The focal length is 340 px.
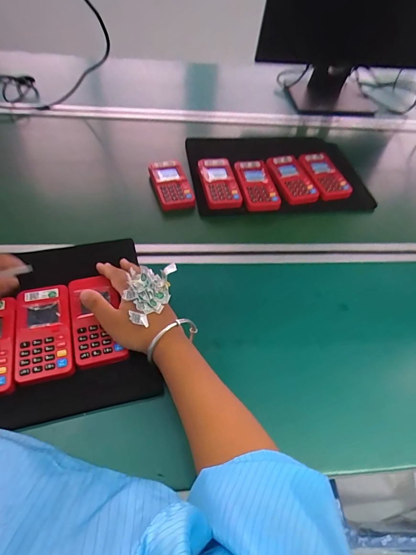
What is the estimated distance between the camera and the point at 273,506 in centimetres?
24.1

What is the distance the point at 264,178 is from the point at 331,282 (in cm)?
23.4

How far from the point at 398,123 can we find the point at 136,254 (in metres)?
0.802

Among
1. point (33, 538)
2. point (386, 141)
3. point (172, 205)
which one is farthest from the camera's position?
point (386, 141)

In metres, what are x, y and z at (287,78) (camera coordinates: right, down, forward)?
(0.212, -0.532, 0.912)

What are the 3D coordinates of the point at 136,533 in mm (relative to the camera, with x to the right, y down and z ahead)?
(-40, 143, 189)

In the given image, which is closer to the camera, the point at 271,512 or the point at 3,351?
the point at 271,512

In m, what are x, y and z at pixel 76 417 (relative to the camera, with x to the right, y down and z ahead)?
(-0.146, 0.156, 0.377)

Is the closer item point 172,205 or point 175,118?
point 172,205

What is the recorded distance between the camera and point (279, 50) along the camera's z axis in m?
0.841

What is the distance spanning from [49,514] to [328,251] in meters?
0.506

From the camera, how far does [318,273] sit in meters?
0.537

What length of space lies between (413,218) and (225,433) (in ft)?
3.752

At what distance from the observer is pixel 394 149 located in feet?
3.288

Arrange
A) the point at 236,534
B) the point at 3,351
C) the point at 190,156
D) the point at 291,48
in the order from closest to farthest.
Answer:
the point at 236,534 → the point at 3,351 → the point at 190,156 → the point at 291,48

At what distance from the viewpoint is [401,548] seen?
1.509 feet

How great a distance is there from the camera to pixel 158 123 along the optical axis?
0.803m

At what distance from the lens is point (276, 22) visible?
0.753 m

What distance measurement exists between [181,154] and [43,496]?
73.4cm

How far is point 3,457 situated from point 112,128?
0.755 metres

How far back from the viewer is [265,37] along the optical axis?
766mm

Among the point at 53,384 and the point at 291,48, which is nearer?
the point at 53,384

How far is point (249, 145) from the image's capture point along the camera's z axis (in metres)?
0.801
